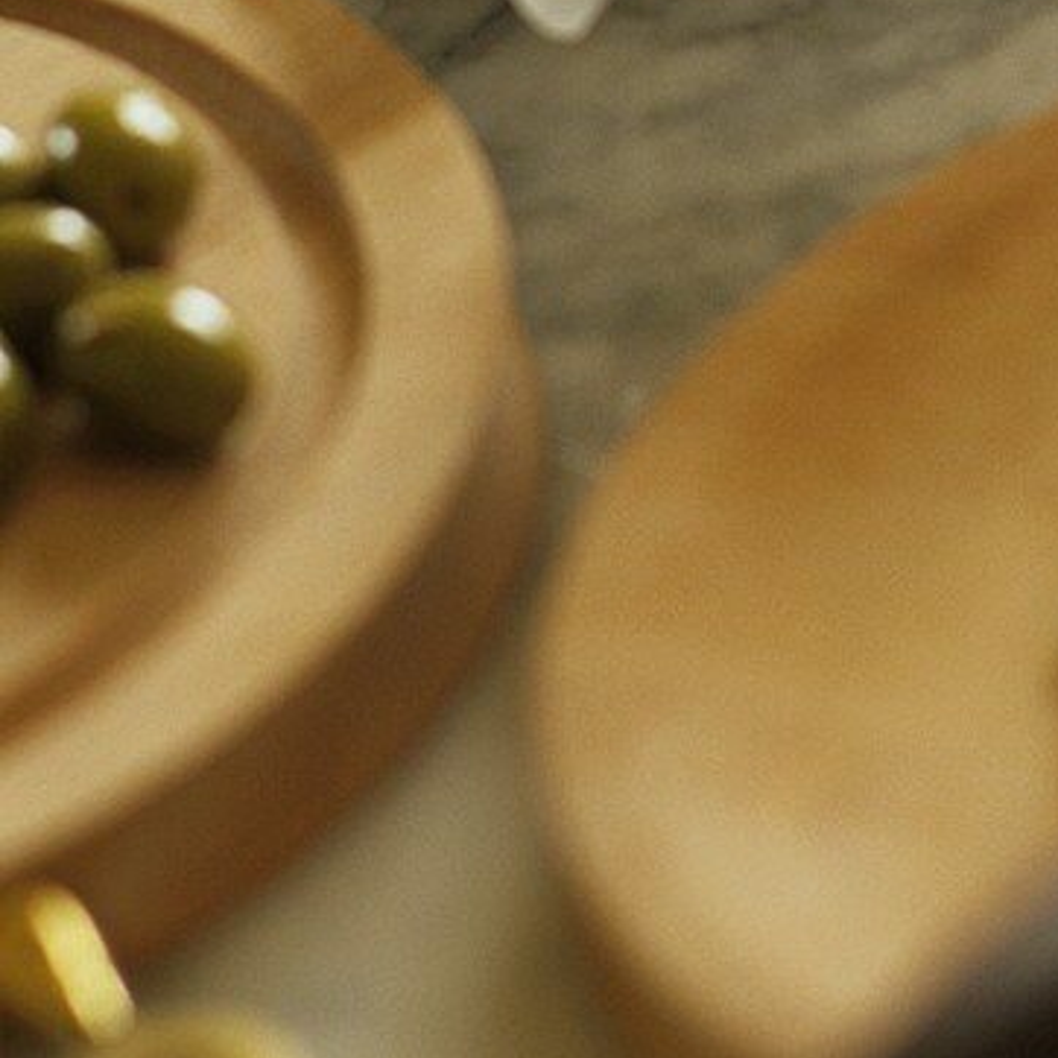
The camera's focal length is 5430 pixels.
To fit around the green olive located at (156, 363), the fingers should spread 1.9 centimeters.
In camera coordinates, the green olive located at (156, 363) has a depth of 57.6 centimeters.
